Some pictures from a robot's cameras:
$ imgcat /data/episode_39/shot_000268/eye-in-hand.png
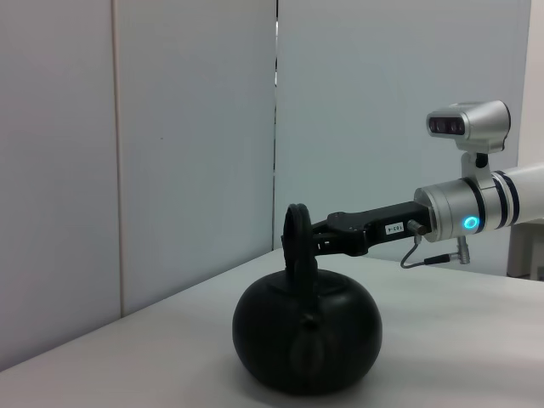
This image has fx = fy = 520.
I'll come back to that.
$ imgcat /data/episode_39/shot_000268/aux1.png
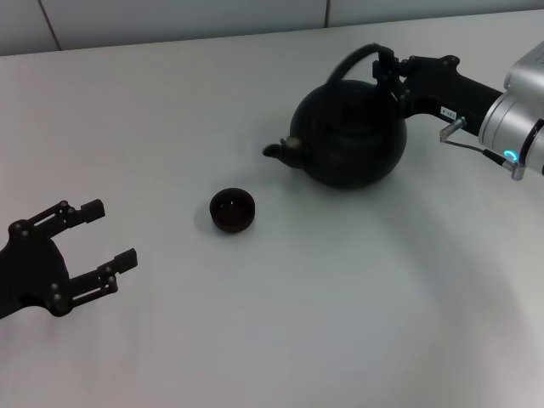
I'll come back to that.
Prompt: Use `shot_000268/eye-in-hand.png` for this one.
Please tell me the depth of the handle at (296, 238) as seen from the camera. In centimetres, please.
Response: 42.8 centimeters

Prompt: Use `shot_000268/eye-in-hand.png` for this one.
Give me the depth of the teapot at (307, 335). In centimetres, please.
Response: 41.0 centimeters

